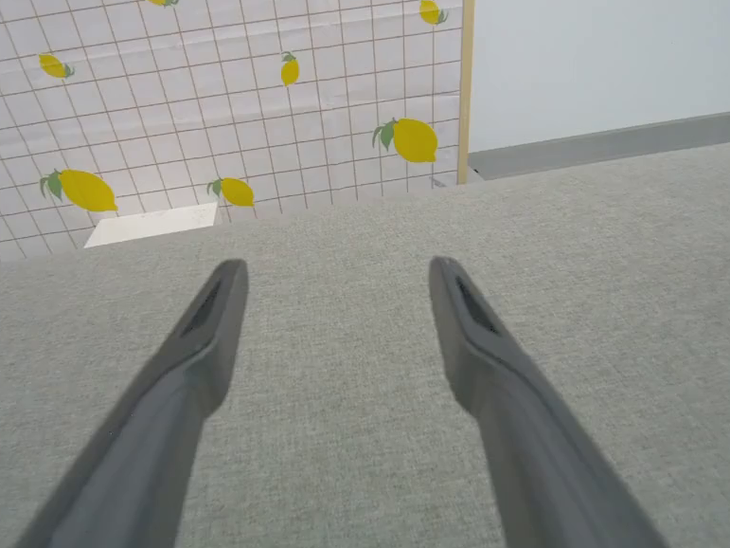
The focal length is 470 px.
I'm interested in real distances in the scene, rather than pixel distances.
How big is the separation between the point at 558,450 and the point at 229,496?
0.124 meters

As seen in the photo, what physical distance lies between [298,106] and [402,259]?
586mm

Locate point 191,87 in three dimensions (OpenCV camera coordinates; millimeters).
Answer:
(-285, -306, 715)

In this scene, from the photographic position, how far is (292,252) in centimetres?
28.9

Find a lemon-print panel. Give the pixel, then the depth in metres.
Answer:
[93,86], 0.680 metres

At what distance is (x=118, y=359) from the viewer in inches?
8.62

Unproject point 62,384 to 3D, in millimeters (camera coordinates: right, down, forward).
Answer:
(-144, 53, 208)

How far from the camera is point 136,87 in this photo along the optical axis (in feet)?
2.281

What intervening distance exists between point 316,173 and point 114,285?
615 mm

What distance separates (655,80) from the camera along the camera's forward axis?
1099mm

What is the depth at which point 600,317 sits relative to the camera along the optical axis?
223 mm

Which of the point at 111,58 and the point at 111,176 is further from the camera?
the point at 111,176

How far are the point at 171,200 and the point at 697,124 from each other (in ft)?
4.156

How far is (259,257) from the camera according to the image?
289 millimetres

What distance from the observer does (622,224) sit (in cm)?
29.0

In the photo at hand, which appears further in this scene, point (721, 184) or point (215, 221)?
point (215, 221)

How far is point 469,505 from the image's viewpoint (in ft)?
0.515

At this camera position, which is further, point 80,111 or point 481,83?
point 481,83
